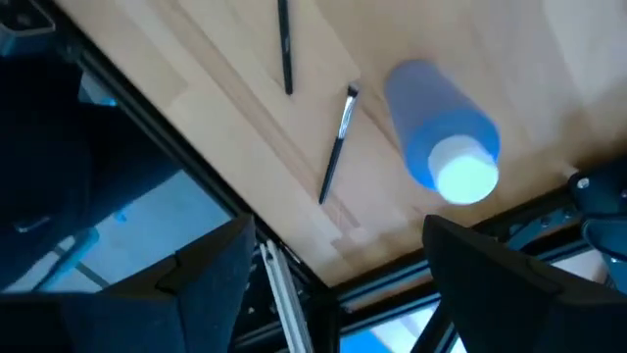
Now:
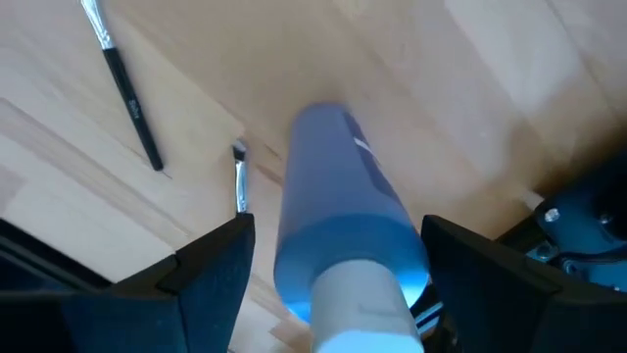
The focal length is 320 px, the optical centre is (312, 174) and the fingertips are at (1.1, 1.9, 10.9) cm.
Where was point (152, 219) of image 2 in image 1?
[271, 133]
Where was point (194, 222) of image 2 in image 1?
[302, 140]
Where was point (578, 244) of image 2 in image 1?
[599, 209]
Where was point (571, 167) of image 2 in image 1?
[609, 150]
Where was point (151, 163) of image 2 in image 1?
[285, 87]
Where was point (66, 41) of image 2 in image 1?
out of view
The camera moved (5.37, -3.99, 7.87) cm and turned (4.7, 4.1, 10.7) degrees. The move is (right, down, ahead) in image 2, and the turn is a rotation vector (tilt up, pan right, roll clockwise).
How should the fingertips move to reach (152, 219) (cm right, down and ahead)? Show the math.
In image 1: (271, 133)
Lens distortion: small
Without the rotation = (271, 133) rotated by (-4.7, -4.1, -10.7) degrees = (243, 169)
Shift in x = 243 − 152 = 91 px
Pixels from centre = 243 − 312 = -69 px
Depth = (focal length × move right − pixels from centre × move ahead) / shift = (320 × 5.37 − (-69) × 7.87) / 91 = (1718.4 − (-543.03)) / 91 = 2261.43 / 91 = 24.9 cm
Right of the camera = (x − centre x) × depth / focal length = (152 − 312) × 24.9 / 320 = -12.4 cm
Down from the camera = (y − centre y) × depth / focal length = (219 − 174) × 24.9 / 320 = 3.5 cm
From the fingertips = (right, down, depth) − fingertips = (-12.4, 3.5, 24.9) − (1.1, 1.9, 10.9) = (-13.5, 1.6, 14.0) cm
If I closed now, would that point be between the fingertips? no
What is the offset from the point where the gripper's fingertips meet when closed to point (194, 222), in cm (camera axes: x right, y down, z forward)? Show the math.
In image 1: (302, 140)
Lens distortion: small
Without the rotation = (302, 140) rotated by (-4.7, -4.1, -10.7) degrees = (276, 171)
Shift in x = 276 − 194 = 82 px
Pixels from centre = 276 − 312 = -36 px
Depth = (focal length × move right − pixels from centre × move ahead) / shift = (320 × 5.37 − (-36) × 7.87) / 82 = (1718.4 − (-283.32)) / 82 = 2001.72 / 82 = 24.4 cm
Right of the camera = (x − centre x) × depth / focal length = (194 − 312) × 24.4 / 320 = -9.0 cm
Down from the camera = (y − centre y) × depth / focal length = (222 − 174) × 24.4 / 320 = 3.7 cm
From the fingertips = (right, down, depth) − fingertips = (-9.0, 3.7, 24.4) − (1.1, 1.9, 10.9) = (-10.1, 1.8, 13.5) cm
If I closed now, would that point be between the fingertips? no
